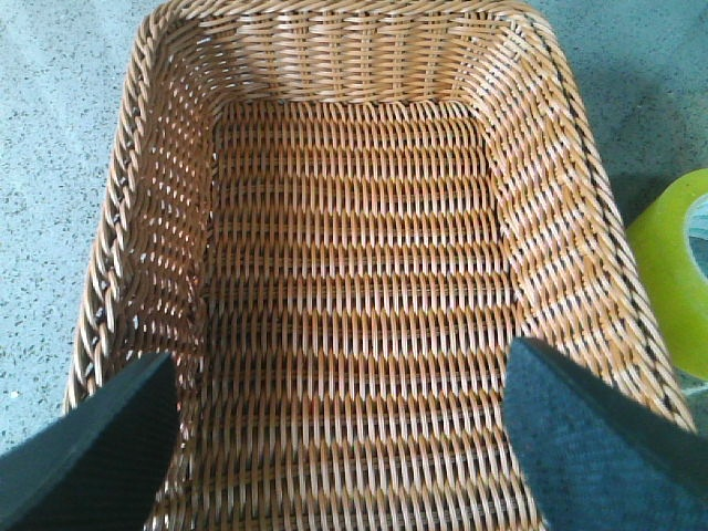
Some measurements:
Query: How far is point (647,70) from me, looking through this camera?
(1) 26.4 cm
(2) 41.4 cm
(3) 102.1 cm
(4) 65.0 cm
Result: (2)
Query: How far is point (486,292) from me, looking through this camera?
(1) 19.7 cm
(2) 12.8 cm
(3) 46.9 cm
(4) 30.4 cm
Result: (4)
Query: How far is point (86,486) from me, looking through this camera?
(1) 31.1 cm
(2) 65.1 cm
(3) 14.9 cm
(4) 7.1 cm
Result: (4)
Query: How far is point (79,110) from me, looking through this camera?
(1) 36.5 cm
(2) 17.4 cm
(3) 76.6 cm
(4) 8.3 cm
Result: (1)
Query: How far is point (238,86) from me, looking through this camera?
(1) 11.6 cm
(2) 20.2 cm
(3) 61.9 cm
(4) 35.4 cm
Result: (4)
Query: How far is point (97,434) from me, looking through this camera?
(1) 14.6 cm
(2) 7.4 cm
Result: (2)
